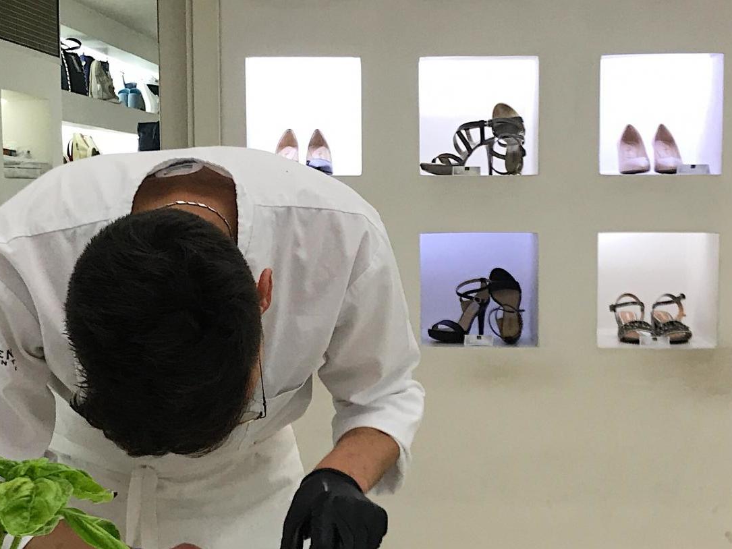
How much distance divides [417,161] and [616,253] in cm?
63

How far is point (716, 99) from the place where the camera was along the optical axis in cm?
326

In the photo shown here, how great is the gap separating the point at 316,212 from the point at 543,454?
1.60 meters

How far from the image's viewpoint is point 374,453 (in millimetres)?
1844

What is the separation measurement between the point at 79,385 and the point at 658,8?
2234 millimetres

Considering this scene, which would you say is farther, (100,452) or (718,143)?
(718,143)

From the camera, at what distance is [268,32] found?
126 inches

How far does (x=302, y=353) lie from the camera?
74.2 inches

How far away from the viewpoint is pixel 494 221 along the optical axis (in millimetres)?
3225

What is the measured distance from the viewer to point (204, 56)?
3213mm

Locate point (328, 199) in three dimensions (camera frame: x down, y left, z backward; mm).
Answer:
(-114, 58, -1873)

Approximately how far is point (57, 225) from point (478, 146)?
5.80ft

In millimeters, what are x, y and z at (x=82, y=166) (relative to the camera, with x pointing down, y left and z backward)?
(-162, 429, -1828)

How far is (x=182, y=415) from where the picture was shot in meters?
1.35

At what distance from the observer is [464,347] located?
3.25m

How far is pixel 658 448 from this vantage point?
3236mm

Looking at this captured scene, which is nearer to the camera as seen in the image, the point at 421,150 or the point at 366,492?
the point at 366,492

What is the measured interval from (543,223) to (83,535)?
260cm

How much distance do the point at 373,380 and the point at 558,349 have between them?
4.51 ft

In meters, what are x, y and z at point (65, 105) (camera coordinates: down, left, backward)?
(-0.47, 0.84, -3.38)

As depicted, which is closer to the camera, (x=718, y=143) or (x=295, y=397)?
(x=295, y=397)
